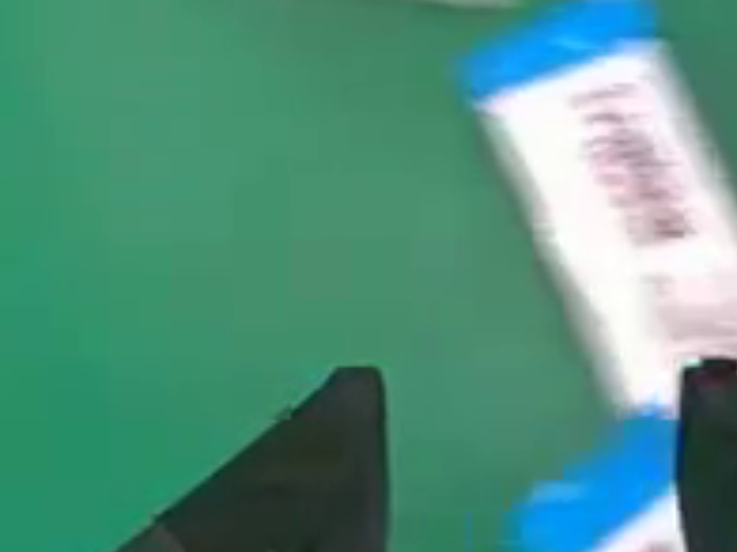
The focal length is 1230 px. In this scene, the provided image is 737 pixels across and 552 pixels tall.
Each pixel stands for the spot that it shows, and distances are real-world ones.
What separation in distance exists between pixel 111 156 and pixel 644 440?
0.107 metres

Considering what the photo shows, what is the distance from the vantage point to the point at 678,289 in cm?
19.9

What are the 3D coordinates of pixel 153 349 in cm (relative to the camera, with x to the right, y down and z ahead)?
(-3.7, 1.3, 21.7)

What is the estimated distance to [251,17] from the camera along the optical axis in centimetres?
22.8

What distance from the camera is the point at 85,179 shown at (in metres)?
0.225

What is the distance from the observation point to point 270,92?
0.737 ft

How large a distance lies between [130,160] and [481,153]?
0.210ft

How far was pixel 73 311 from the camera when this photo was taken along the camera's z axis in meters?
0.220

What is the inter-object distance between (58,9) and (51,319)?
6.0cm

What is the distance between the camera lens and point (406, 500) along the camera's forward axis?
0.206 m

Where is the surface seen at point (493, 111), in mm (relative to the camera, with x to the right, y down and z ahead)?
(22, -29, 212)

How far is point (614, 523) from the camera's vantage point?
0.618 ft

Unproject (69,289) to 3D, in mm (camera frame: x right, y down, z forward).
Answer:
(-53, 2, 221)

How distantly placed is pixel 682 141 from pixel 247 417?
0.088 meters

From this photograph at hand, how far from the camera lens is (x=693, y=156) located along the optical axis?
0.204 meters

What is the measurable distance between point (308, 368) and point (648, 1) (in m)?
0.091

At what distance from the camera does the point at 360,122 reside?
0.221m
